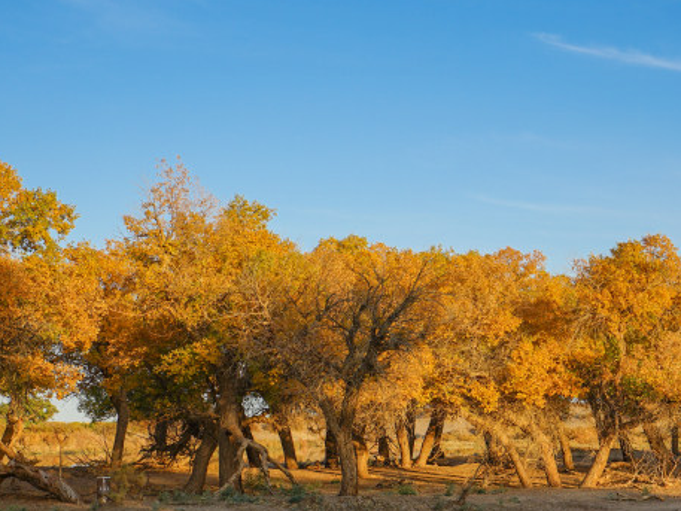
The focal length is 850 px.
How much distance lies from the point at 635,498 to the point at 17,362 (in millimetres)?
23081

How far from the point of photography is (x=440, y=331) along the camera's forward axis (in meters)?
32.0

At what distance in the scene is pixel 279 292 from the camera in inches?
1243

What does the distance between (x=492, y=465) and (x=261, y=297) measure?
652 inches

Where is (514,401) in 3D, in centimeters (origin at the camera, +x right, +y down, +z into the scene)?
(732, 614, 3536)

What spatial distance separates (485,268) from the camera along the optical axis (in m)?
37.8

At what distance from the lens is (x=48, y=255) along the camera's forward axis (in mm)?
30077

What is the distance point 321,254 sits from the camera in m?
40.3

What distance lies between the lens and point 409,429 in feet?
165

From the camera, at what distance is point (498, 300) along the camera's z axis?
3618cm

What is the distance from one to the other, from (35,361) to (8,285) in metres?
2.48

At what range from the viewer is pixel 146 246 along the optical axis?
34.5 meters

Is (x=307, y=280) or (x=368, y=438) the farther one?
(x=368, y=438)

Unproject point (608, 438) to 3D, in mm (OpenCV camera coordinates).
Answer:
(12151, 8336, 37819)

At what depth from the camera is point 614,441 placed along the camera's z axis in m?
37.8

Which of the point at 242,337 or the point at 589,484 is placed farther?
the point at 589,484

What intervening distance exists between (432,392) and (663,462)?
12.0m

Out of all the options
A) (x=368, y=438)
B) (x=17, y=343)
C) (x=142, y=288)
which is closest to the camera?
(x=17, y=343)

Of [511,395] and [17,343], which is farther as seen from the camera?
[511,395]

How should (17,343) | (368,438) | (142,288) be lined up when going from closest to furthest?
(17,343)
(142,288)
(368,438)

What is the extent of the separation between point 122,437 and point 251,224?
10.5 meters

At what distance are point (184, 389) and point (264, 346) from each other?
552 centimetres

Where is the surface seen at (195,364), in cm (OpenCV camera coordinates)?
(-533, 406, 3280)
